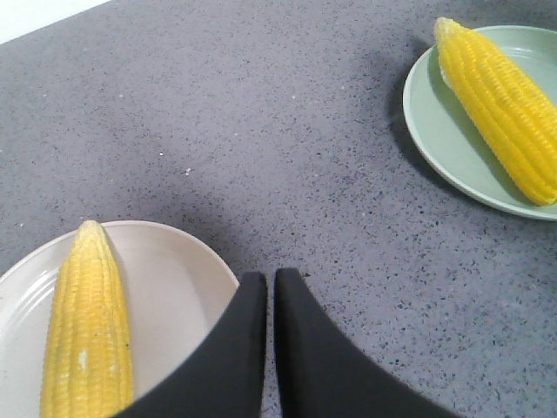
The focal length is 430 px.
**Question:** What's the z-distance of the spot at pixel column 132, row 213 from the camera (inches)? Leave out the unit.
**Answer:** 13.2

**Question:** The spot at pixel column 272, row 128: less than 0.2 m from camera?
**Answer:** No

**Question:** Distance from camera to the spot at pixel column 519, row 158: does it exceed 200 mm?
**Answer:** Yes

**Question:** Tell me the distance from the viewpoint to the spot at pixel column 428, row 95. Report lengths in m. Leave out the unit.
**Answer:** 0.357

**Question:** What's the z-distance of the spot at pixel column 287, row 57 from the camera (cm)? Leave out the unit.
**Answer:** 41.2

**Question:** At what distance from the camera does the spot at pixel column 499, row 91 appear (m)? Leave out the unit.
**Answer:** 0.309

